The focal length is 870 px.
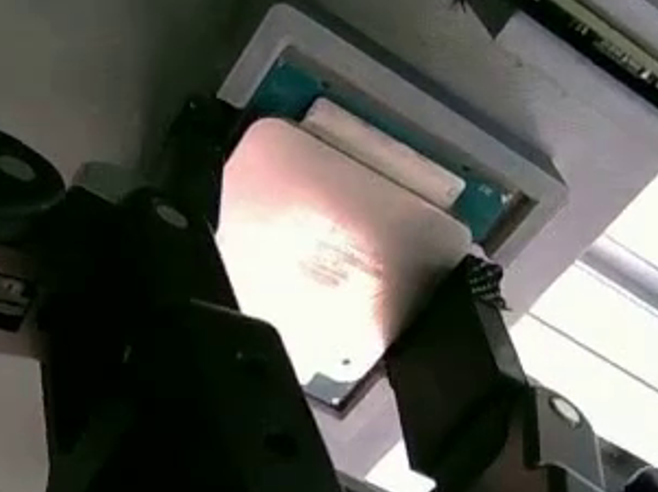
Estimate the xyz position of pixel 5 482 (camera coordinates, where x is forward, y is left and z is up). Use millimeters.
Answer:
(190, 73, -54)

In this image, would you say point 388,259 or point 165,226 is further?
point 388,259

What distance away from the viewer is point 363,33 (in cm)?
14.2

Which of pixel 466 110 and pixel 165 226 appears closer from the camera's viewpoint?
pixel 165 226

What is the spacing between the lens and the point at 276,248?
0.141 metres

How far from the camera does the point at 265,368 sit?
0.286 feet

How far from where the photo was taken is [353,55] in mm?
132

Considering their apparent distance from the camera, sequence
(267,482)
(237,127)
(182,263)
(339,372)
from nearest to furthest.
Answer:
1. (267,482)
2. (182,263)
3. (237,127)
4. (339,372)

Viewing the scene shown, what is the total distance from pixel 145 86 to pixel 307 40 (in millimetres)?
31

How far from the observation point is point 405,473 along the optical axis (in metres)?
0.197

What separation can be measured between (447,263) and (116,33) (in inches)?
2.58

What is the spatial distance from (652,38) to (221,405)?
8.0 cm

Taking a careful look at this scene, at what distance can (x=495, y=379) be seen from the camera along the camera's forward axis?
12.7 centimetres

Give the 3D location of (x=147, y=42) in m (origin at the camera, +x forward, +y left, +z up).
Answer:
(0.141, 0.030, 0.033)

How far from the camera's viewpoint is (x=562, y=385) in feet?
0.628

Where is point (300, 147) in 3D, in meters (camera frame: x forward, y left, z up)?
(0.133, 0.004, 0.015)

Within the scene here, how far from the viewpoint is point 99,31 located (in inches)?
5.50

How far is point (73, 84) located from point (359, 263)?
56 mm

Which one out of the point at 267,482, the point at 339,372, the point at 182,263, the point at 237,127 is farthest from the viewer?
the point at 339,372

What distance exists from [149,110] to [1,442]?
0.086 meters

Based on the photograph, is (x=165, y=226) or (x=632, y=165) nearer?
(x=165, y=226)

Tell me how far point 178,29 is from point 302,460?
0.086m

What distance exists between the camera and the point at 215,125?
0.138 meters
